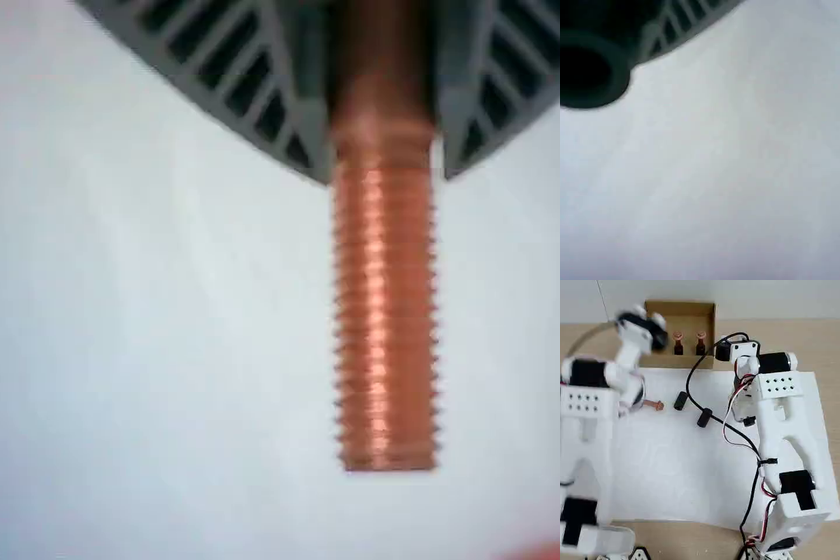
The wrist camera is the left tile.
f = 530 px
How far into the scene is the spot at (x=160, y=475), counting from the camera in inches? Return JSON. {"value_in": 10.9}
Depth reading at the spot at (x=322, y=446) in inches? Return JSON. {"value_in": 10.5}
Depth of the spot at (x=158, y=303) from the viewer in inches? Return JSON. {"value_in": 10.1}
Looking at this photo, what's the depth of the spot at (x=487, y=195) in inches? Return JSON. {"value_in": 9.5}
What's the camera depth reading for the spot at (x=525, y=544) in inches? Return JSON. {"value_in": 10.8}
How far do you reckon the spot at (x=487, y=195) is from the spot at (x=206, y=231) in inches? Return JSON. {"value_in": 5.0}
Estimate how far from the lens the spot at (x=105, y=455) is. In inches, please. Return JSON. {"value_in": 10.8}
